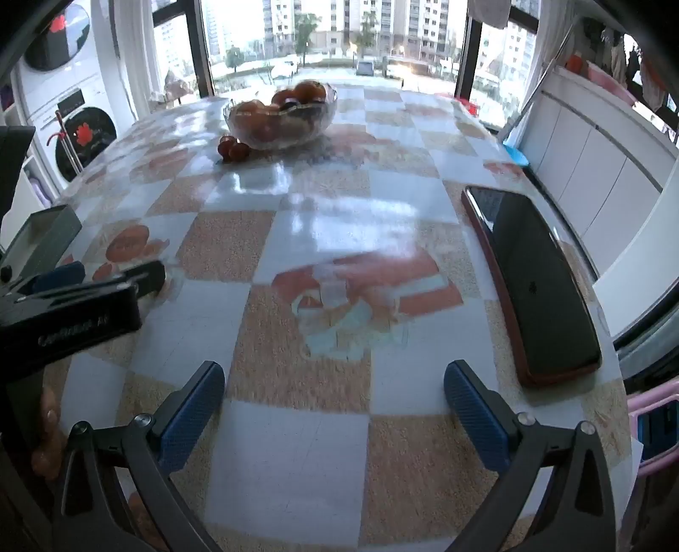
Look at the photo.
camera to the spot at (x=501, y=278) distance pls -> 13.3 cm
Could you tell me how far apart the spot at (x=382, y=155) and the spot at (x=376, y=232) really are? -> 11.5 cm
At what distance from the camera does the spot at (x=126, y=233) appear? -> 17.5 cm
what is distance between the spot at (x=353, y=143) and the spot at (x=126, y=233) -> 24.0 cm
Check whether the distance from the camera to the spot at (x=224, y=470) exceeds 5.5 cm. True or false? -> true
